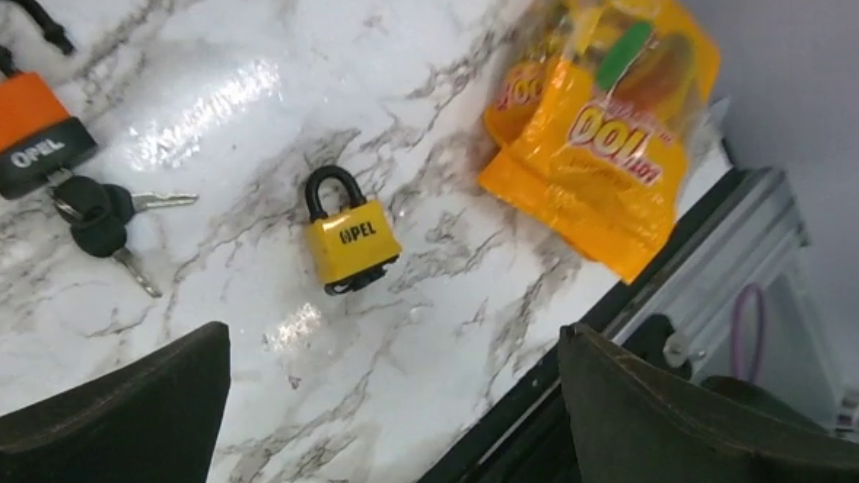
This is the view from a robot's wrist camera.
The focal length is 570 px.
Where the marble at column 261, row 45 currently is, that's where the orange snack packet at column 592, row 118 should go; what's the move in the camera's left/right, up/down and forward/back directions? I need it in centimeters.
Left by 20 cm / up by 3 cm / back by 4 cm.
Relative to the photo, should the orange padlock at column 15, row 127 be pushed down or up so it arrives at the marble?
Up.
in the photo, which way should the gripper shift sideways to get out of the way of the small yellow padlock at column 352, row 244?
Right.
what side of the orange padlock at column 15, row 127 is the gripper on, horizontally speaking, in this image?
Right.
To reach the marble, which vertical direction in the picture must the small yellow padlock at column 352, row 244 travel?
Up.
